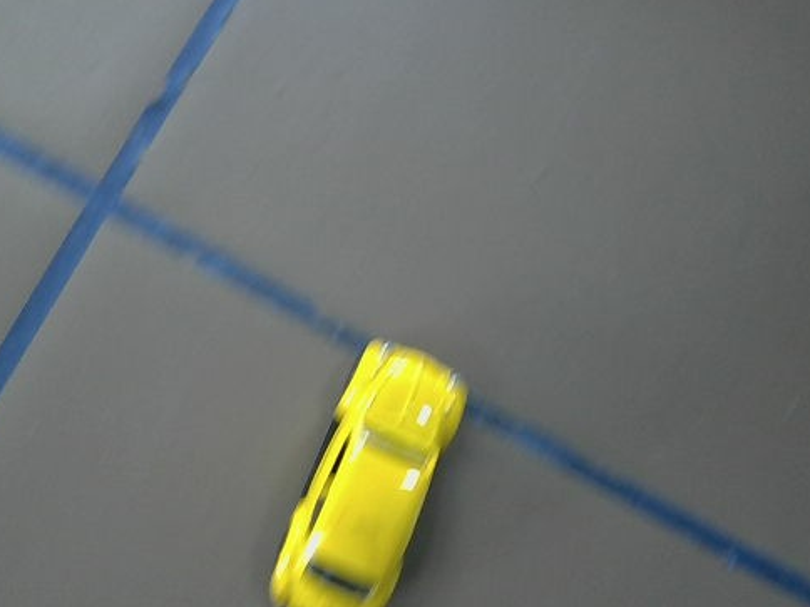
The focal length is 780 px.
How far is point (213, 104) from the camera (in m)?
0.344
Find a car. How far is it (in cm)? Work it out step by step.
Pixel: (399, 412)
Edge pixels: (313, 470), (419, 512)
Size in pixels = √((419 − 313)² + (512 − 470)²) = 114 px
Actual size ≈ 4.4 cm
Depth = focal length × actual size ÷ size in pixels = 780 × 4.4 ÷ 114 = 30.1 cm
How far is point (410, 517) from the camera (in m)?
0.297
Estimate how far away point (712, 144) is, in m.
0.373
